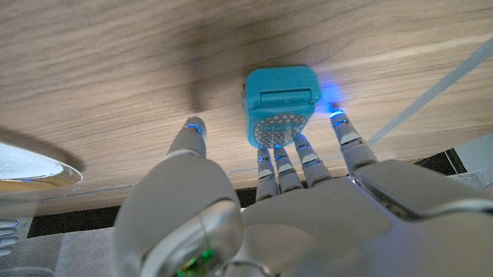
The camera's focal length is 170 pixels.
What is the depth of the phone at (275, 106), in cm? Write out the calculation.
Real span ≈ 5.1 cm
Endpoints: (244, 109), (317, 104)
Span in pixels = √((317 - 244)² + (109 - 104)²) = 73 px
Distance = focal length · real span / span in pixels = 170 · 5.1 / 73 = 11.9 cm
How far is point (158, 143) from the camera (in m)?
0.214
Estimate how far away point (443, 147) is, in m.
0.348
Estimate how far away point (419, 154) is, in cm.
38.3
